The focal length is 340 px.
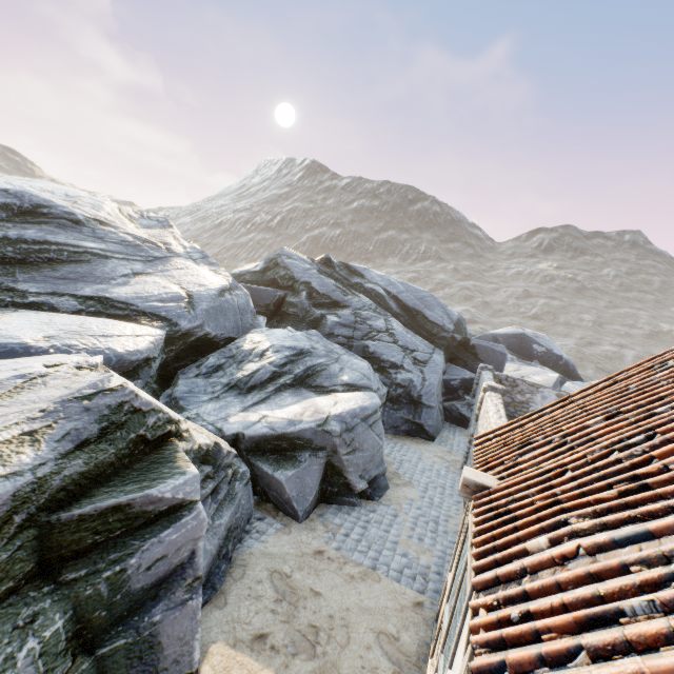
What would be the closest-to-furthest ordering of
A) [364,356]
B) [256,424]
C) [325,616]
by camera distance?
1. [325,616]
2. [256,424]
3. [364,356]

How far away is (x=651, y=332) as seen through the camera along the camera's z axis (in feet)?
190

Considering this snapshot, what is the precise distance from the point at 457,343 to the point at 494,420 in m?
11.6

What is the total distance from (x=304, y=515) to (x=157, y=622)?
168 inches

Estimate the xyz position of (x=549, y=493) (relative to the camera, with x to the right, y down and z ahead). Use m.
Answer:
(2.12, 1.56, 3.36)

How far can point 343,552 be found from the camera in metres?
6.89

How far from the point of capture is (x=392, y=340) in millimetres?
16078

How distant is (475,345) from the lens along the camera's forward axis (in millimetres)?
19141

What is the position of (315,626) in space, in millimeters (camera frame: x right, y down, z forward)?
(-336, 4493, 5238)

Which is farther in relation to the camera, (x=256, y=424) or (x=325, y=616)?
(x=256, y=424)

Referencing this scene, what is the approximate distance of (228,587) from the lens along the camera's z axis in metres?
5.58

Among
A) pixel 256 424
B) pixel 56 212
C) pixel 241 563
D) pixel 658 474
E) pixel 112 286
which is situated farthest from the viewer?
pixel 56 212

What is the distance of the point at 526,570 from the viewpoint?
261 cm

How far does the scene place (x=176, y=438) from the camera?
5129 mm

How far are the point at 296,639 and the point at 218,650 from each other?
110 centimetres

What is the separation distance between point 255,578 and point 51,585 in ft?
11.8

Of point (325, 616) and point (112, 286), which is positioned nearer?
point (325, 616)

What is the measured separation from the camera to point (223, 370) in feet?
34.0

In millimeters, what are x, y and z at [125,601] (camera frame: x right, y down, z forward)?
(-2140, 2685, 3416)

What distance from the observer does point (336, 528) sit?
757 cm

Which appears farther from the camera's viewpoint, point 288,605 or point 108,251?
point 108,251

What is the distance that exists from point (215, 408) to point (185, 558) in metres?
5.22

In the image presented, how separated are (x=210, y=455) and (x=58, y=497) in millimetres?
2941
